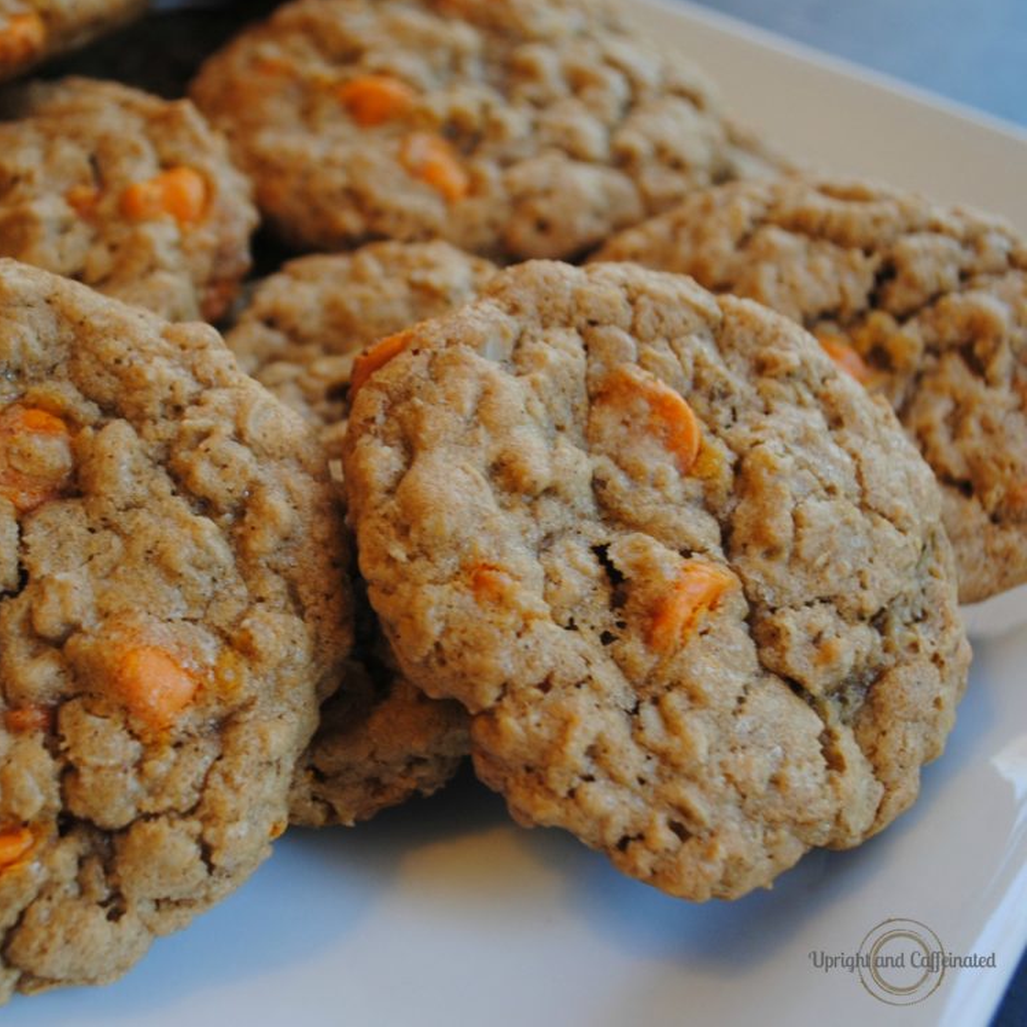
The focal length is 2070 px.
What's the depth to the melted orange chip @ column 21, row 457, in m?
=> Approx. 0.203 metres.
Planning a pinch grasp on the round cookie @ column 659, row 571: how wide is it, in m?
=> Approx. 0.067 metres.
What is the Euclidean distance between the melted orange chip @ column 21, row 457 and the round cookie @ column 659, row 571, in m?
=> Approx. 0.063 metres.
